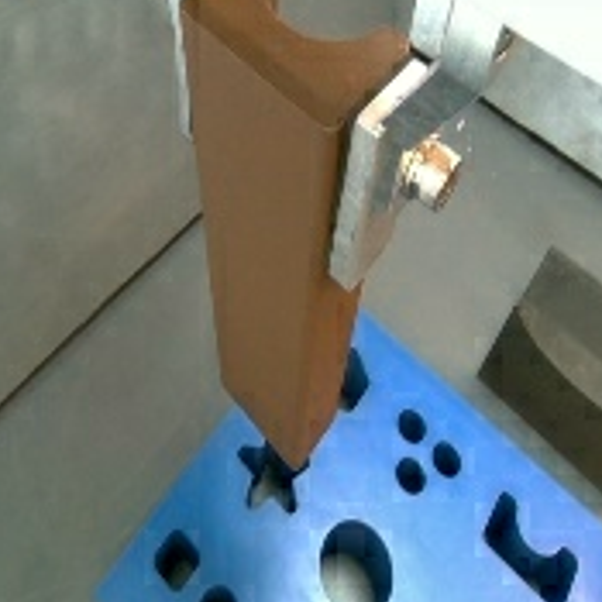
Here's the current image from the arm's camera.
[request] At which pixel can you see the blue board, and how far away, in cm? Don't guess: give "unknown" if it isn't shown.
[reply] column 383, row 569, 34.1 centimeters
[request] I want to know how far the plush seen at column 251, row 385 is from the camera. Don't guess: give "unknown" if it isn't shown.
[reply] unknown
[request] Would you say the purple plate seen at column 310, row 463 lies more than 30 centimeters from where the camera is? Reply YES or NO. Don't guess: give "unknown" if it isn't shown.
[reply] unknown
